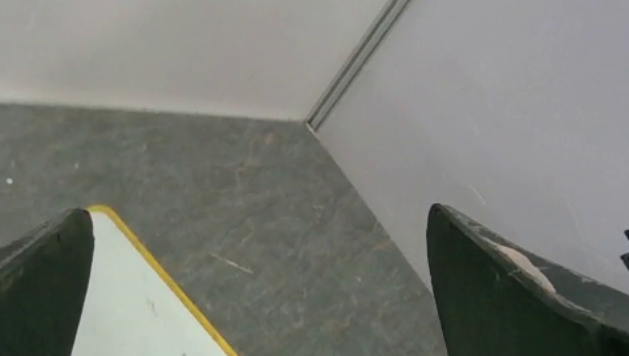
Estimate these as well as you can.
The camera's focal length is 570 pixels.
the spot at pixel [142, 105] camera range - 937 mm
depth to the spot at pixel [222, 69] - 992 mm
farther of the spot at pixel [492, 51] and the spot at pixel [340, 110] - the spot at pixel [340, 110]
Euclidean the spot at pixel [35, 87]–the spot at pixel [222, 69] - 317 mm
